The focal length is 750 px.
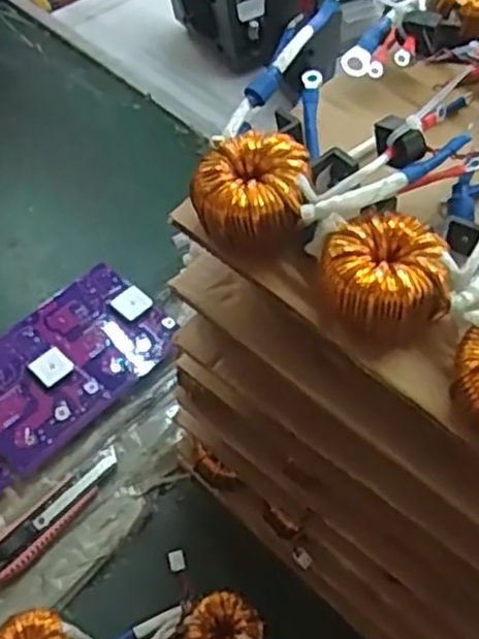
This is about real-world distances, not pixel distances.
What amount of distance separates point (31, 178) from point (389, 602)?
1.997 feet

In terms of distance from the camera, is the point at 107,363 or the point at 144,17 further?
the point at 144,17

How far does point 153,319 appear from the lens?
73.3 cm

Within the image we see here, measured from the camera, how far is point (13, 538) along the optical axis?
2.038 feet

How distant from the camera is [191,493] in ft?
2.206

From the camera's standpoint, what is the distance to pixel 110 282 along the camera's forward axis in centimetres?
75.6

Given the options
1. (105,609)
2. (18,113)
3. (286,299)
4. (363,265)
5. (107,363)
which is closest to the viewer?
(363,265)

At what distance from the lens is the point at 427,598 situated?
0.501 meters

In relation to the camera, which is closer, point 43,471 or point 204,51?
point 43,471

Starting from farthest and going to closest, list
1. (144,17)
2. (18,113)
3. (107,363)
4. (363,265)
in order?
(144,17) > (18,113) > (107,363) > (363,265)

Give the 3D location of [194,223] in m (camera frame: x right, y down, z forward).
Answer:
(-0.024, -0.052, 0.405)

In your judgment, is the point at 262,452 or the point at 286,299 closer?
the point at 286,299

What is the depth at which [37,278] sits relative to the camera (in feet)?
2.561

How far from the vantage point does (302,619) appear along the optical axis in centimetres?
63.7

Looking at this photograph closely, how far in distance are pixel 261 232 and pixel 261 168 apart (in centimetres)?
3.4

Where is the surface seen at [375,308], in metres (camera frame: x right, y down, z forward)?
(0.062, -0.005, 0.342)

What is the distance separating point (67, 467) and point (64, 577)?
0.093m

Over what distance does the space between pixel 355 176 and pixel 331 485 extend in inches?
8.73

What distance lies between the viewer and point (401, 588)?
51.9cm

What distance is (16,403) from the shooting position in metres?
0.678

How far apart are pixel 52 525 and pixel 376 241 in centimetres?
41.0

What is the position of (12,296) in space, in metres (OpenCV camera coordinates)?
(-0.231, -0.024, 0.766)

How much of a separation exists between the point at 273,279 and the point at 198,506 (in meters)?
0.338
